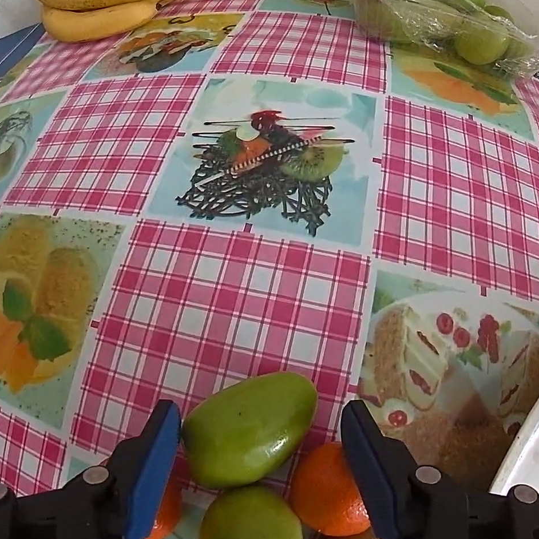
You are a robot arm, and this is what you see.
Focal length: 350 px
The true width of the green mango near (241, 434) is 0.03 metres.
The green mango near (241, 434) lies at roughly 0.11 metres from the camera.
